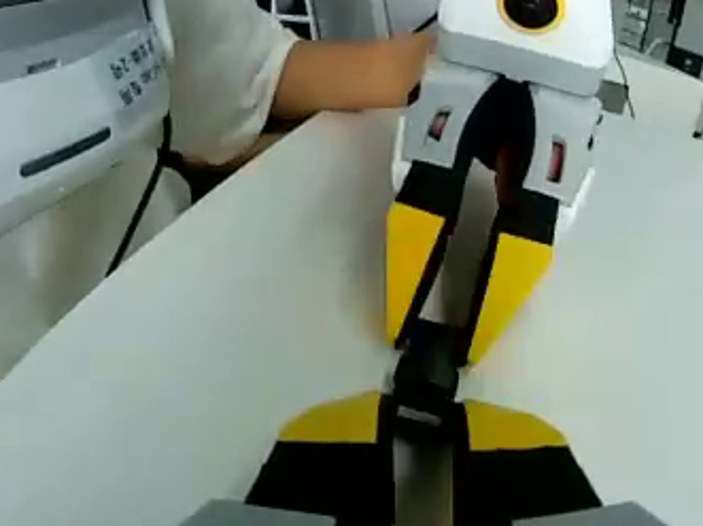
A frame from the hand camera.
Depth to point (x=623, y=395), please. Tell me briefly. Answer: Close to 14.9 cm.
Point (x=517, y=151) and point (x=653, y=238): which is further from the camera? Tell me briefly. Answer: Point (x=653, y=238) is farther.
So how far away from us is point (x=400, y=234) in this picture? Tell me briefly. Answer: Looks like 16.9 cm.
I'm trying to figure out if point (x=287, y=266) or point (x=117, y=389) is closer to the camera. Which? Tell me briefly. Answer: Point (x=117, y=389) sits closer.
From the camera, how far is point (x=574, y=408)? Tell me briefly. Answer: About 14.6 cm.
